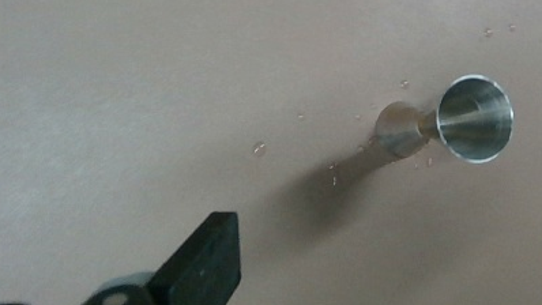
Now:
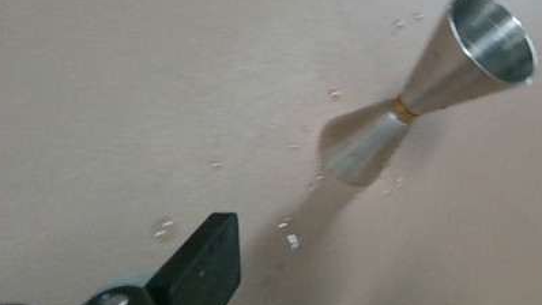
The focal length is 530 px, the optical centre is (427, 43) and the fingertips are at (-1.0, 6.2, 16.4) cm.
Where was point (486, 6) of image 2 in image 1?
[477, 90]
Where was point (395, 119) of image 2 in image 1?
[418, 131]
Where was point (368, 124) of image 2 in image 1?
[404, 123]
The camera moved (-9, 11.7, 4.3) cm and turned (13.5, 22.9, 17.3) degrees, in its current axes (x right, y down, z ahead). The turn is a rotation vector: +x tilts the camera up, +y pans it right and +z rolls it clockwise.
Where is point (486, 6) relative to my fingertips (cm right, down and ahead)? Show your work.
Same point in image 1: (477, 90)
Lens distortion: small
With the camera's turn undone = (477, 90) rotated by (-13.5, -22.9, -17.3) degrees = (293, 240)
Shift in y = 240 − 6 = 234 px
Pixels from centre = 240 − 43 = 197 px
Depth = (focal length × move down − pixels from centre × move ahead) / shift = (530 × 11.7 − 197 × 4.3) / 234 = (6201 − 847.1) / 234 = 5353.9 / 234 = 22.9 cm
Right of the camera = (x − centre x) × depth / focal length = (486 − 427) × 22.9 / 530 = 2.5 cm
Down from the camera = (y − centre y) × depth / focal length = (6 − 43) × 22.9 / 530 = -1.6 cm
From the fingertips = (right, down, depth) − fingertips = (2.5, -1.6, 22.9) − (-1.0, 6.2, 16.4) = (3.5, -7.8, 6.5) cm
Would closing now pinch that exact spot? no
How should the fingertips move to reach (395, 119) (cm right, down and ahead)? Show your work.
Same point in image 1: (418, 131)
Lens distortion: small
With the camera's turn undone = (418, 131) rotated by (-13.5, -22.9, -17.3) degrees = (239, 314)
Shift in y = 314 − 119 = 195 px
Pixels from centre = 314 − 43 = 271 px
Depth = (focal length × move down − pixels from centre × move ahead) / shift = (530 × 11.7 − 271 × 4.3) / 195 = (6201 − 1165.3) / 195 = 5035.7 / 195 = 25.8 cm
Right of the camera = (x − centre x) × depth / focal length = (395 − 427) × 25.8 / 530 = -1.6 cm
Down from the camera = (y − centre y) × depth / focal length = (119 − 43) × 25.8 / 530 = 3.7 cm
From the fingertips = (right, down, depth) − fingertips = (-1.6, 3.7, 25.8) − (-1.0, 6.2, 16.4) = (-0.6, -2.5, 9.4) cm
Would closing now pinch that exact spot? no
